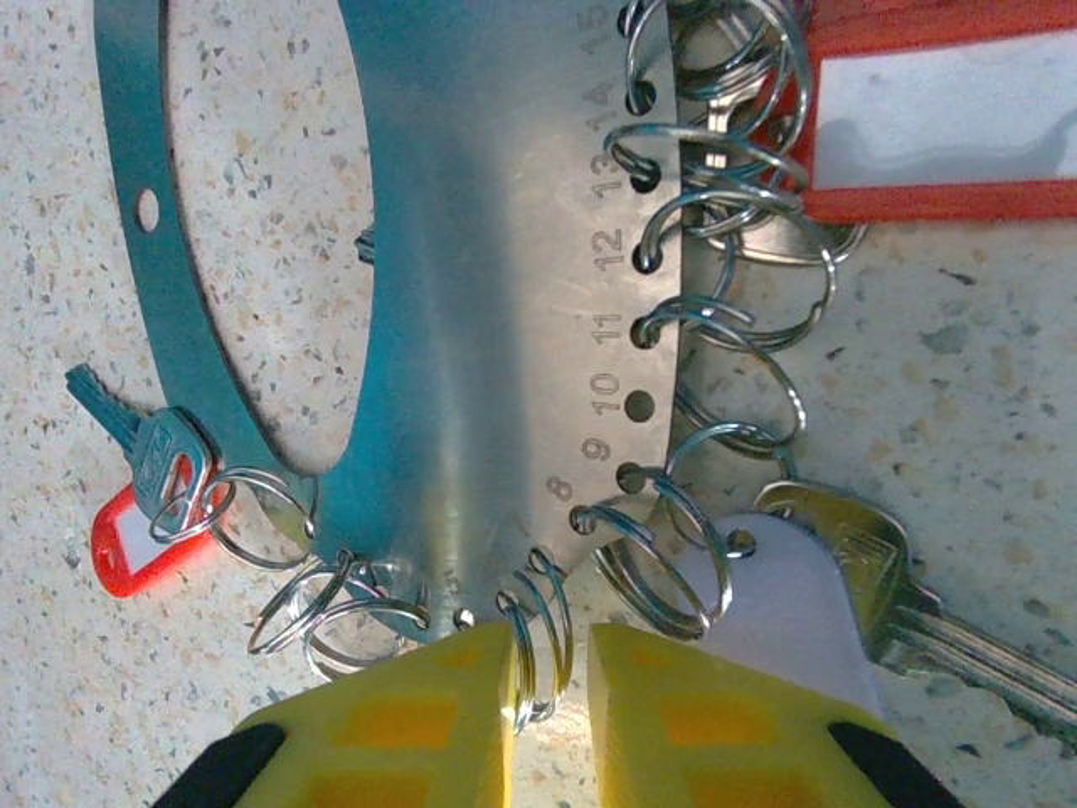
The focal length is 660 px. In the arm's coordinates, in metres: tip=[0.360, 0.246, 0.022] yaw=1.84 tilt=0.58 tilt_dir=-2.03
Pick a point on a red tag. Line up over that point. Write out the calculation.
Red tag: at (128, 559)
Where the gripper would land: (572, 634)
Offset right in the image: about -0.113 m
Offset up in the image: about -0.004 m
Image right, in the arm's axes = (cos(yaw), sin(yaw)) = (cos(1.84), sin(1.84)) = (-0.266, 0.964)
Image up, in the arm's axes = (-sin(yaw), cos(yaw)) = (-0.964, -0.266)
Move = offset right * image right + offset up * image up = -0.113 * (-0.266, 0.964) + (-0.004) * (-0.964, -0.266) = (0.034, -0.108) m
Goal = tip + move = (0.360, 0.246) + (0.034, -0.108) = (0.394, 0.138) m
Length of the move = sqrt(0.034^2 + (-0.108)^2) = 0.113 m
Already lined up (within 0.02 m)? 0.113 >= 0.02, so no
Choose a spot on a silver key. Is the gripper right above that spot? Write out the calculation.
Silver key: at (162, 438)
Where the gripper would land: (572, 634)
Offset right in the image: about -0.094 m
Offset up in the image: about 0.026 m
Image right, in the arm's axes = (cos(yaw), sin(yaw)) = (cos(1.84), sin(1.84)) = (-0.266, 0.964)
Image up, in the arm's axes = (-sin(yaw), cos(yaw)) = (-0.964, -0.266)
Move = offset right * image right + offset up * image up = -0.094 * (-0.266, 0.964) + 0.026 * (-0.964, -0.266) = (0.000, -0.098) m
Goal = tip + move = (0.360, 0.246) + (0.000, -0.098) = (0.360, 0.148) m
Length of the move = sqrt(0.000^2 + (-0.098)^2) = 0.098 m
Lined up (within 0.02 m)? 0.098 >= 0.02, so no
